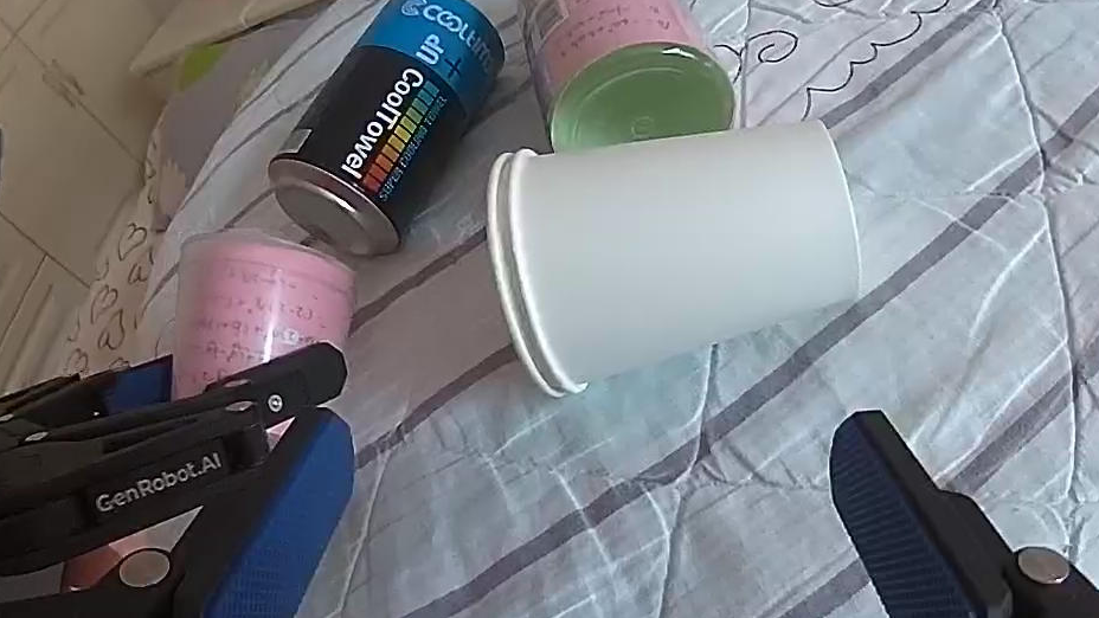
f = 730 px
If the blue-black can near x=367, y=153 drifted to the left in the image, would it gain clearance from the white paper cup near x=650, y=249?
Yes.
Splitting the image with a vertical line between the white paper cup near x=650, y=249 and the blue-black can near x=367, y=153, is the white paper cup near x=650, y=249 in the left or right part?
Right.
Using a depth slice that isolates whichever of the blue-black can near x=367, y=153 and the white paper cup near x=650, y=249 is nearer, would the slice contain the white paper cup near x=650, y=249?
Yes.
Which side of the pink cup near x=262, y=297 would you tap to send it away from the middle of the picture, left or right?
Right.
